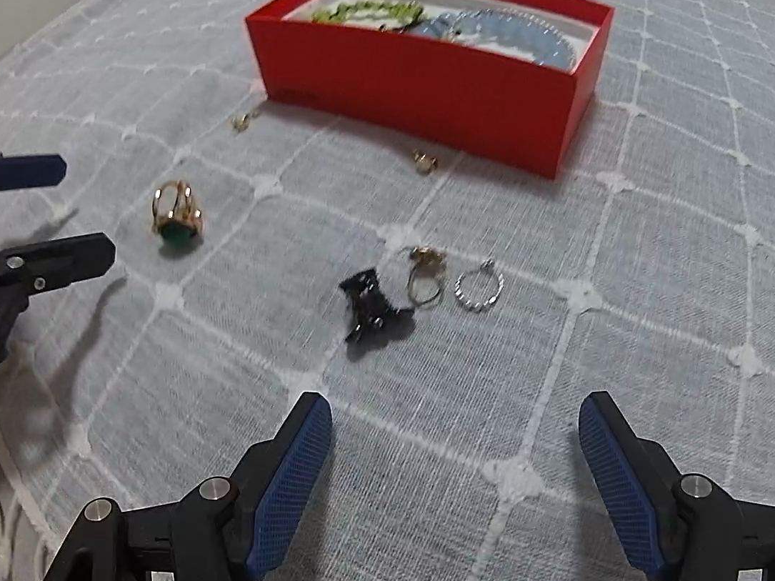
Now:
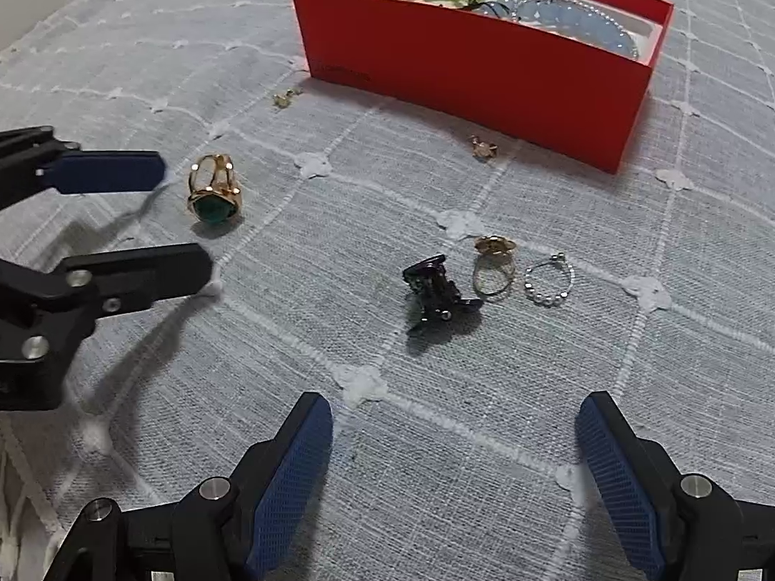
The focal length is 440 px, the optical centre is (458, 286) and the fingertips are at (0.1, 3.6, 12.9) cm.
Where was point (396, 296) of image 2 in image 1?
[338, 307]
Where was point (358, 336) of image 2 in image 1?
[303, 345]
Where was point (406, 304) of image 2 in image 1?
[347, 314]
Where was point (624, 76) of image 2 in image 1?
[555, 87]
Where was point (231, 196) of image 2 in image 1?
[190, 220]
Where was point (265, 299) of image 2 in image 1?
[221, 314]
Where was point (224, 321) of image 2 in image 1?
[186, 334]
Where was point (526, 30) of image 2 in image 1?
[458, 48]
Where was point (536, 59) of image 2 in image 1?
[470, 75]
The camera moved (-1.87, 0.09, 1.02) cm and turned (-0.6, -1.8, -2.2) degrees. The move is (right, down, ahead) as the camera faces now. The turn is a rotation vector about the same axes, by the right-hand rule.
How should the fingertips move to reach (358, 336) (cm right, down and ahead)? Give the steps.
In image 1: (303, 345)
Lens distortion: too large to triangulate
Depth ~ 13.9 cm
Right of the camera = (x - centre x) * depth / focal length = (358 - 458) * 13.9 / 440 = -3.2 cm
Down from the camera = (y - centre y) * depth / focal length = (336 - 286) * 13.9 / 440 = 1.6 cm
Offset = (right, down, depth) - fingertips = (-3.2, 1.6, 13.9) - (0.1, 3.6, 12.9) = (-3.3, -2.0, 1.0) cm
Would closing now pinch that exact spot? maybe
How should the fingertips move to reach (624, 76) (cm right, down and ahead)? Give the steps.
In image 1: (555, 87)
Lens distortion: too large to triangulate
Depth ~ 14.8 cm
Right of the camera ~ 6.5 cm
Down from the camera ~ -8.1 cm
Offset = (right, down, depth) - fingertips = (6.5, -8.1, 14.8) - (0.1, 3.6, 12.9) = (6.4, -11.7, 1.9) cm
Would closing now pinch that exact spot? no
